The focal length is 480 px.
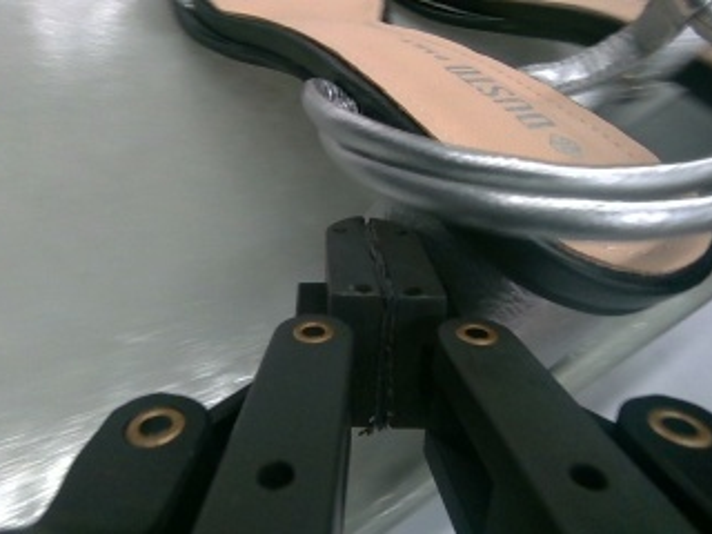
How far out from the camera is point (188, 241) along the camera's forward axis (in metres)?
0.326

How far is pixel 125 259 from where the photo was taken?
0.305m

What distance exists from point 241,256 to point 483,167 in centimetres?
25.9

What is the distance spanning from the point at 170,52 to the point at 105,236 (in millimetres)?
198

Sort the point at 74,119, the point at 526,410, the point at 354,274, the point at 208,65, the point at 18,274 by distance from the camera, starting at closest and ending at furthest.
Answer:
the point at 526,410 < the point at 354,274 < the point at 18,274 < the point at 74,119 < the point at 208,65

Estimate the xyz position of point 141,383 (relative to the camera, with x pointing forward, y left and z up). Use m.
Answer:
(0.270, 0.123, -0.067)

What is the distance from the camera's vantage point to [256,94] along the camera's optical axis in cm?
41.9

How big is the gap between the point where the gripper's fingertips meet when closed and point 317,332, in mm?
32

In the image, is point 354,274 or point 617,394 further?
point 617,394

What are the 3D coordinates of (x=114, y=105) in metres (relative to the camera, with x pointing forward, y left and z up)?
(0.367, 0.189, 0.126)

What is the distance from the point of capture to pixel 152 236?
0.320 meters

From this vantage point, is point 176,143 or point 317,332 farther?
point 176,143

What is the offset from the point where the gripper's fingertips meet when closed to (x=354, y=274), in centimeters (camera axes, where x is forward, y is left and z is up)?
(-1.3, 0.1, -0.6)

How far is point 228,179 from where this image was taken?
36.3 centimetres

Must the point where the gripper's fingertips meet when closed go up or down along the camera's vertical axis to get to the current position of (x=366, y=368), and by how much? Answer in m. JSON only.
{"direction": "down", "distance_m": 0.023}

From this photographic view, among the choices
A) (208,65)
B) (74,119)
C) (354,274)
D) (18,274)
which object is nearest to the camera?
(354,274)

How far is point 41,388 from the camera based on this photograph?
0.254 m

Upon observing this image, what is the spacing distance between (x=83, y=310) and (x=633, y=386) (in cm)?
39.2

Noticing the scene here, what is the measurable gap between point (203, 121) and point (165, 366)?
0.206 meters

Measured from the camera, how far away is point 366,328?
89mm

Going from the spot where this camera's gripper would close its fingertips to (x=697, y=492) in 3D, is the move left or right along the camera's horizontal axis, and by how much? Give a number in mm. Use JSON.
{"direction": "right", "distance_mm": 36}

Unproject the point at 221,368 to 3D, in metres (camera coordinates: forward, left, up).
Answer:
(0.288, 0.082, -0.061)

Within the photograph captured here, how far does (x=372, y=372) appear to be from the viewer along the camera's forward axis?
0.091 meters

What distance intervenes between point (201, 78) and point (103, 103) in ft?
0.276

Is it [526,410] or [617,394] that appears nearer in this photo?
[526,410]

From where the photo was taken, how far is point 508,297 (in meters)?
0.125

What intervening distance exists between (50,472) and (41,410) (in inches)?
1.30
